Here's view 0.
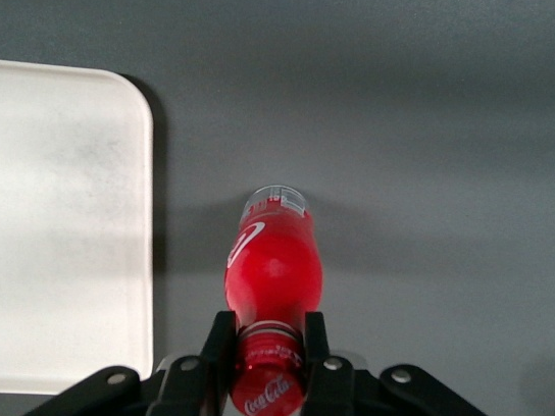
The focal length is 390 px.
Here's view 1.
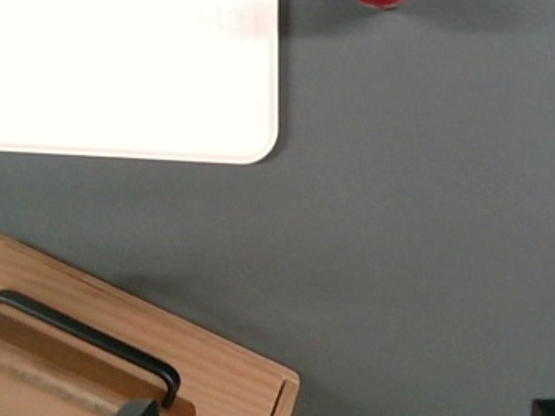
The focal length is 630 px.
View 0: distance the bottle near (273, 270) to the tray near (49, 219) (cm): 20.8
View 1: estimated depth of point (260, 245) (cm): 60.9
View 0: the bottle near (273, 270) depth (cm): 17.8
